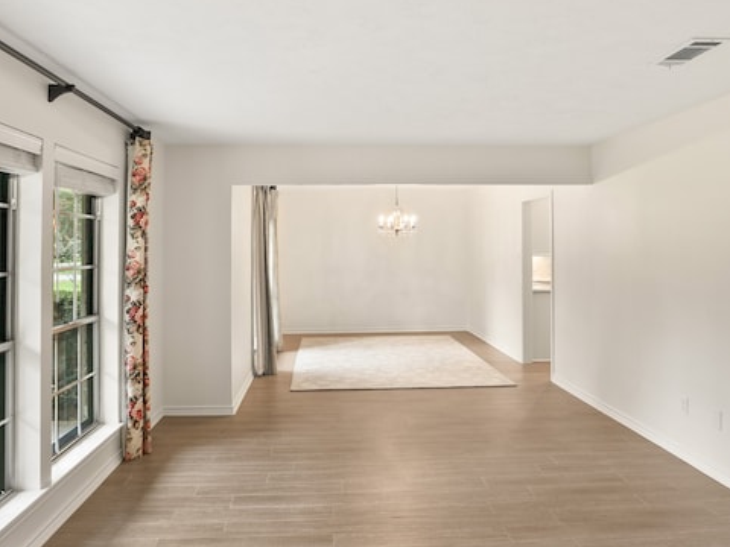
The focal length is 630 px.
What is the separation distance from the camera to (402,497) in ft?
12.3

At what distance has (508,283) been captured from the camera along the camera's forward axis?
889 cm

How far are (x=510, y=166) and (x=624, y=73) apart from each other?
2.34 meters

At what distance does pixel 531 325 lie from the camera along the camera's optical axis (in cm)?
830

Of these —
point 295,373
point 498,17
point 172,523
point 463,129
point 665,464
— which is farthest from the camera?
point 295,373

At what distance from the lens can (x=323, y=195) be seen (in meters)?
11.8

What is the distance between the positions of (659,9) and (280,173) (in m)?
3.73

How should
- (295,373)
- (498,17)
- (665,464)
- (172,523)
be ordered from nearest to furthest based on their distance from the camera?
1. (498,17)
2. (172,523)
3. (665,464)
4. (295,373)

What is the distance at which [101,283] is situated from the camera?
4.56 meters

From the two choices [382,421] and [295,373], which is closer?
[382,421]

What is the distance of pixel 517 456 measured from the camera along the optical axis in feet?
14.5

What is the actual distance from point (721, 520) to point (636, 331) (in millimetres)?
1958

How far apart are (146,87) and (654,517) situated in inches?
150

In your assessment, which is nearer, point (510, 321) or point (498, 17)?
point (498, 17)

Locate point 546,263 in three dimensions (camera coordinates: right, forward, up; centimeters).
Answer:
(266, 900, 14)

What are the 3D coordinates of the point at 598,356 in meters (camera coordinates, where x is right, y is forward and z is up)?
(2.20, 5.74, -0.78)

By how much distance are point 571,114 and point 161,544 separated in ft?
12.3

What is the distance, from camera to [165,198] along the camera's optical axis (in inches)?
225

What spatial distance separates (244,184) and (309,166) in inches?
23.9

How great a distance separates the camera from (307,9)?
2587 millimetres

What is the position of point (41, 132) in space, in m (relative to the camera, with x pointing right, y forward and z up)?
(-1.64, 3.35, 0.71)

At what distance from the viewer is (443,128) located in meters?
4.86

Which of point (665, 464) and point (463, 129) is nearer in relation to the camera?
point (665, 464)
